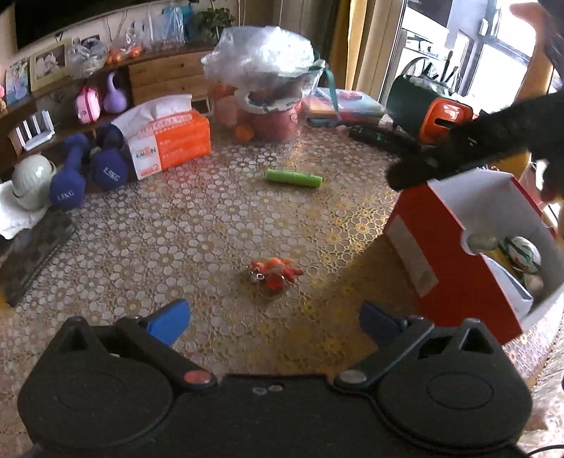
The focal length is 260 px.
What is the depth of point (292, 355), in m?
0.23
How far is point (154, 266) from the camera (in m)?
0.27
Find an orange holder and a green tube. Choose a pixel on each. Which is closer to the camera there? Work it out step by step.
Orange holder: pixel (444, 120), depth ≈ 46.8 cm
Green tube: pixel (294, 179), depth ≈ 37.2 cm
Comparison: 37.2 < 46.8
Answer: green tube
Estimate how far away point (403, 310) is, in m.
0.26
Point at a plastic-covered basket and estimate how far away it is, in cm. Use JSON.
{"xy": [268, 70], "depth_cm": 31.3}
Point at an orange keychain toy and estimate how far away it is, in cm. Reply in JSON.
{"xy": [273, 273], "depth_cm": 26.2}
